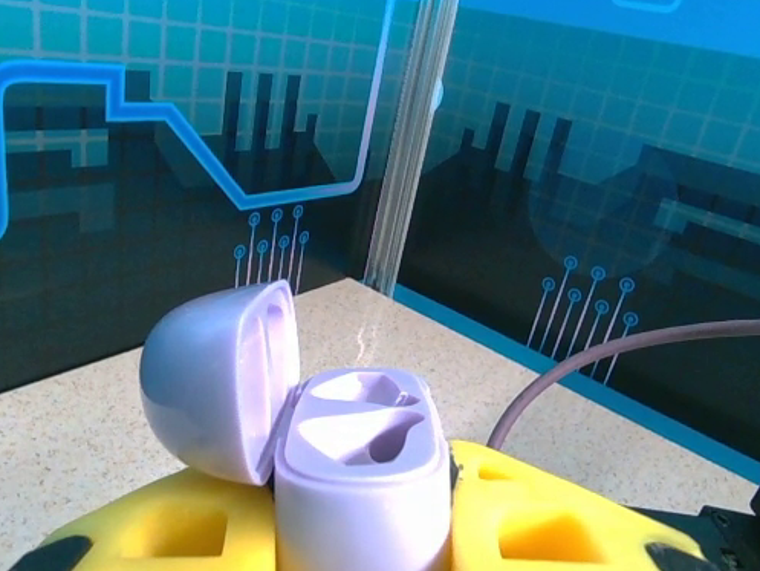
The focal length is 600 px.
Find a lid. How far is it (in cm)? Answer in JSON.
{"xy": [220, 362], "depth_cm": 6.3}
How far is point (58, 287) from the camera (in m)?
0.552
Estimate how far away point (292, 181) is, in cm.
74.4
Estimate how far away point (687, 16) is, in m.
0.633
